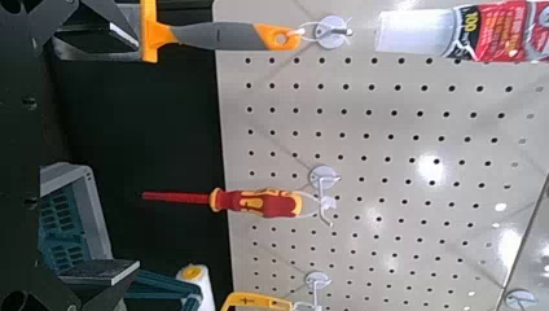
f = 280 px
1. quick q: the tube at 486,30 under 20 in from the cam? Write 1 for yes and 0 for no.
1
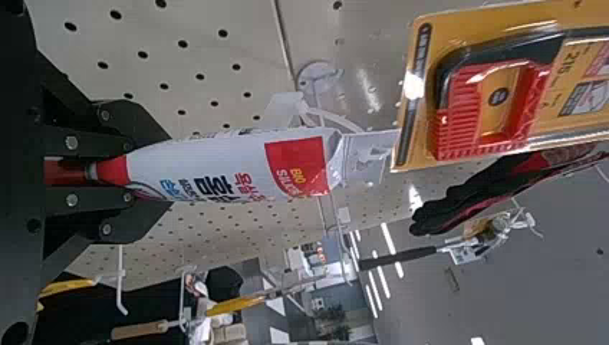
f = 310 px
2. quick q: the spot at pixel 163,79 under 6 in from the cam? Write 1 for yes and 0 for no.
0
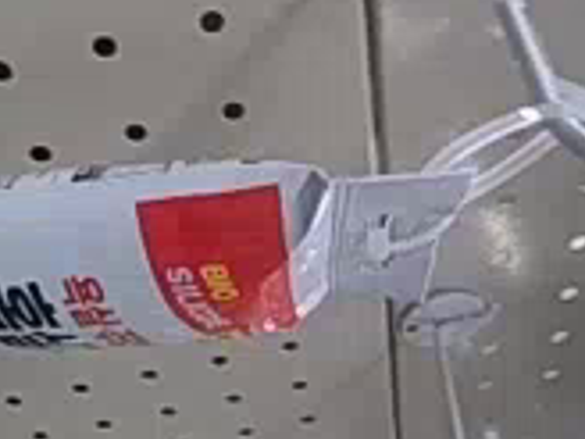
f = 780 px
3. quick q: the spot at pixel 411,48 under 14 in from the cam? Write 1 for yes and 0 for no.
1
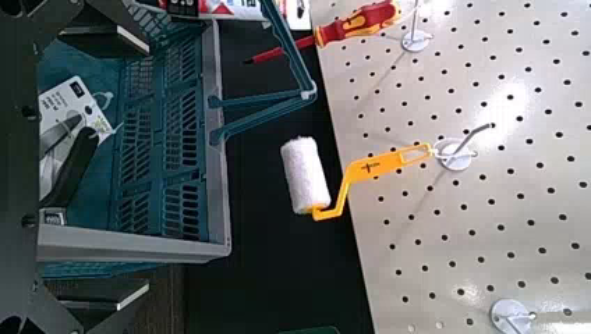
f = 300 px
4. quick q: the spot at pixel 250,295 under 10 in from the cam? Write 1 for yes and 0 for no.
0
